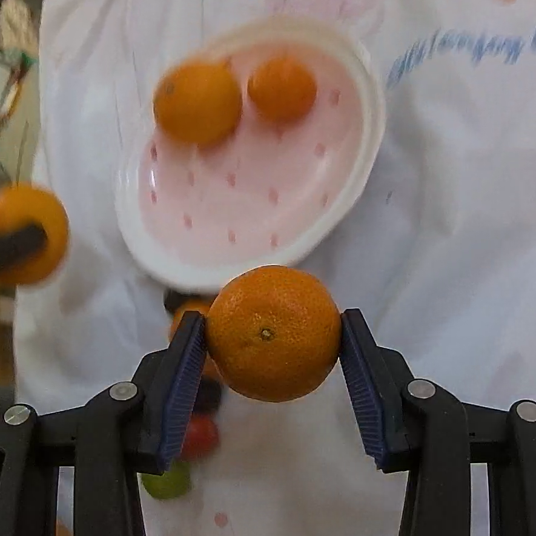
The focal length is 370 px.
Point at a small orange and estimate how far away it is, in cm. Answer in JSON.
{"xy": [275, 321], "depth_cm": 10.4}
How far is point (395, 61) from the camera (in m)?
0.21
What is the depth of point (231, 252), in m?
0.23
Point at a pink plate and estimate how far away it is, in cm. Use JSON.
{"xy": [201, 217], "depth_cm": 25.1}
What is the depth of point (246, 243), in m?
0.23
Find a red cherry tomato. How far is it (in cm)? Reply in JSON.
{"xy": [201, 441], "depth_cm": 18.2}
